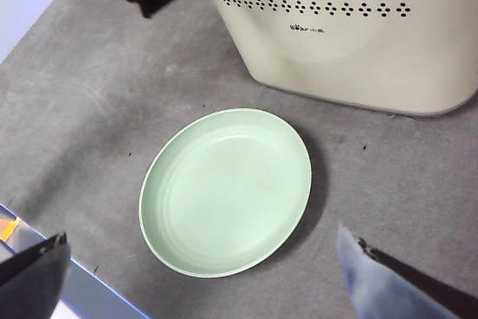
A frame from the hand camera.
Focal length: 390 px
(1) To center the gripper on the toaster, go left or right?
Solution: right
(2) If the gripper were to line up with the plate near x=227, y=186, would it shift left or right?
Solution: right
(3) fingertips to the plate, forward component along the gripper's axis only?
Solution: 27.9 centimetres
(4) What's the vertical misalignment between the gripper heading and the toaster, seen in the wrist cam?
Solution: 5.8 centimetres up
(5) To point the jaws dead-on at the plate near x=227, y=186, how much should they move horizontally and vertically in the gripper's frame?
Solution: 2.2 centimetres right, then 10.3 centimetres down
